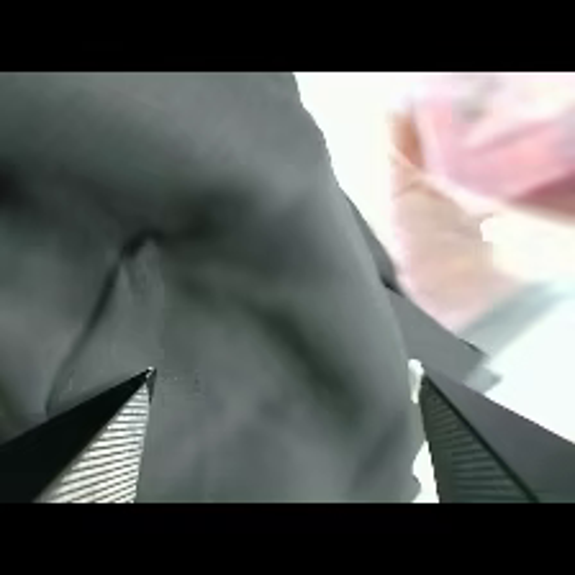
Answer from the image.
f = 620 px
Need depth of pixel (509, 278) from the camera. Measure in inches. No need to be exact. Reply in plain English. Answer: The estimated depth of pixel (509, 278) from the camera is 14 inches.
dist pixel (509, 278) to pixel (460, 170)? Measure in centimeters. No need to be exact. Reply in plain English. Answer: The real-world distance between pixel (509, 278) and pixel (460, 170) is approximately 8 centimeters.
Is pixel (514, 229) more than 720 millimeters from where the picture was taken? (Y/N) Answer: N
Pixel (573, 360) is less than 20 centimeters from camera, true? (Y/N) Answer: N
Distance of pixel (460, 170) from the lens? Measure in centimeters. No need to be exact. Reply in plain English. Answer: Relative to the camera, pixel (460, 170) sits at a depth of 32 centimeters.
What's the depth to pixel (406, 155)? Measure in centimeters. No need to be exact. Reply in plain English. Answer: The range from the camera to pixel (406, 155) is 30 centimeters.
